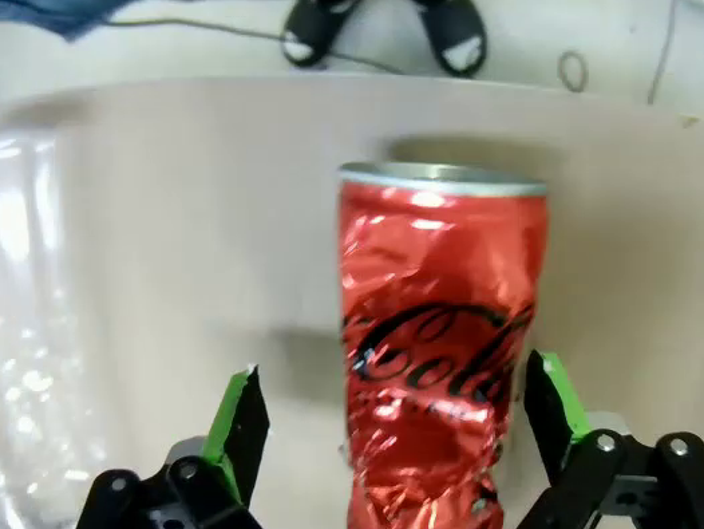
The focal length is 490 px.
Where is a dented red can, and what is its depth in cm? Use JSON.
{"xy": [439, 293], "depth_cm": 10.4}
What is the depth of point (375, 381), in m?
0.112
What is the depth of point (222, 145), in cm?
15.4
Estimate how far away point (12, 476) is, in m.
0.265
